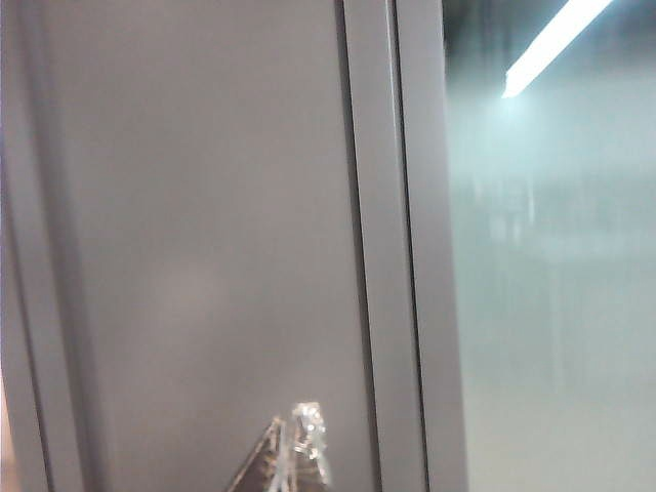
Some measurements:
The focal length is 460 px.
Q1. what depth is the spot at <19, 35> at
(A) 20.5 cm
(B) 9.6 cm
(C) 14.1 cm
(D) 30.0 cm
A1. D

